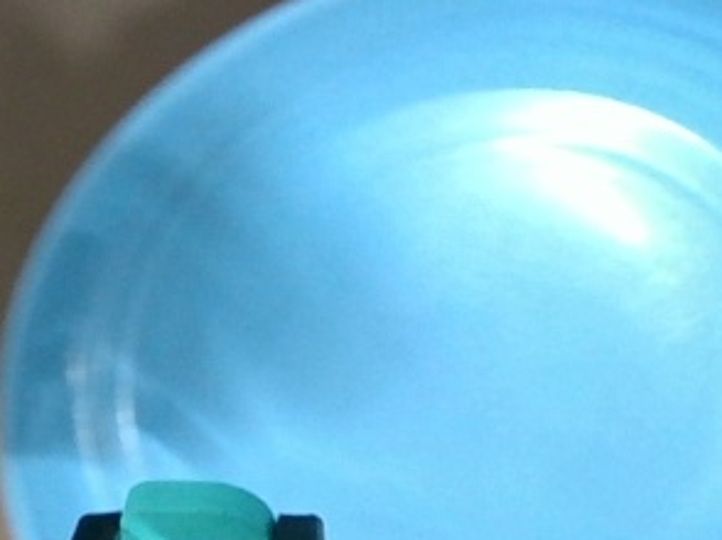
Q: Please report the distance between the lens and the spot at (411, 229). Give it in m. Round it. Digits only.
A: 0.18
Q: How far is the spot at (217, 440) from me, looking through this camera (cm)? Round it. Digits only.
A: 19
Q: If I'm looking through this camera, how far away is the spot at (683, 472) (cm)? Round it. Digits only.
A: 20
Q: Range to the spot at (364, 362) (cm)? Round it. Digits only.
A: 19
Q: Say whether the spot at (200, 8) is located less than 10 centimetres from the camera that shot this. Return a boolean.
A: false
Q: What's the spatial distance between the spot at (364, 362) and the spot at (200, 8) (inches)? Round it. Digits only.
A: 3
